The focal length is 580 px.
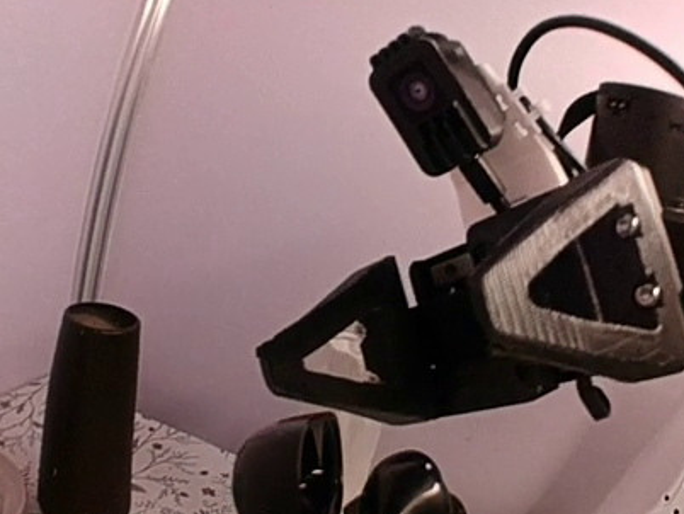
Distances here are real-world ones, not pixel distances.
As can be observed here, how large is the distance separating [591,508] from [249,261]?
1.856 ft

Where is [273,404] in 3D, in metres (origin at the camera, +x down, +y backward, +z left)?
(0.196, -0.761, 0.095)

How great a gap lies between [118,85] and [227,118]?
0.17m

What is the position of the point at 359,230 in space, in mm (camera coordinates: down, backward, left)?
(-32, -710, -22)

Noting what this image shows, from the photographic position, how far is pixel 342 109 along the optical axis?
70.2cm

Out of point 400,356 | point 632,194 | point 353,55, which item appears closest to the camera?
point 632,194

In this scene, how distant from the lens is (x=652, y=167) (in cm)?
22.9

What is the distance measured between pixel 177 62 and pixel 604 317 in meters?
0.73

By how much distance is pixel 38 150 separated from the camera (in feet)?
2.09

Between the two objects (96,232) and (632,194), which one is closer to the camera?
(632,194)

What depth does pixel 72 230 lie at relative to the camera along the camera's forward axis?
754mm

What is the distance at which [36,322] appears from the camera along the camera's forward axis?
0.72 metres

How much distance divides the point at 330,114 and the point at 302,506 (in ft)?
2.17

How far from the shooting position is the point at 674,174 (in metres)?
0.23

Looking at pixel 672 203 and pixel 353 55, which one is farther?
pixel 353 55

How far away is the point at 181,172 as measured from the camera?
2.501 feet

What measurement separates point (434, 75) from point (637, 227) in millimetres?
94

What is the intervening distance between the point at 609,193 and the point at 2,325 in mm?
720

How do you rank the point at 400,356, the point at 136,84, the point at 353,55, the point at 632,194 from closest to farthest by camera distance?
the point at 632,194, the point at 400,356, the point at 353,55, the point at 136,84

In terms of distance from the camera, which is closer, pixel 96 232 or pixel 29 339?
pixel 29 339

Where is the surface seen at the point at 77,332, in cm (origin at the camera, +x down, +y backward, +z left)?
(6.0, -45.4, 22.4)

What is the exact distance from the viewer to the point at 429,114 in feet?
0.70

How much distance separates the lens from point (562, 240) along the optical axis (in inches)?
5.37
